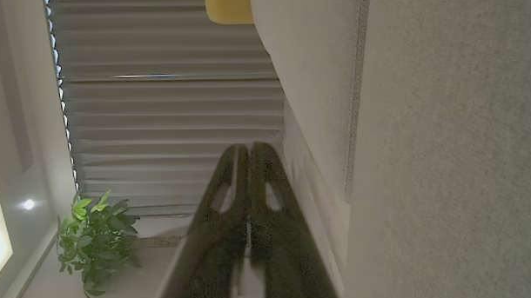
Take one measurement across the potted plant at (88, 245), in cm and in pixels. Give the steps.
Physical span ≈ 72.6 cm
Edge pixels: (61, 267), (128, 215)
Span in the image = sqrt((128 - 61)^2 + (267 - 215)^2) = 85 px
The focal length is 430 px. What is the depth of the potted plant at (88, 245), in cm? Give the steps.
Depth = focal length * physical span / span in the image = 430 * 72.6 / 85 = 367.3 cm
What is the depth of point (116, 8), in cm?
364.8
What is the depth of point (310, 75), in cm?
72.9
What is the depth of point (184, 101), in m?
3.960
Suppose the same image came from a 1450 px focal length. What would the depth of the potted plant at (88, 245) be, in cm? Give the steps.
Depth = focal length * physical span / span in the image = 1450 * 72.6 / 85 = 1238.5 cm
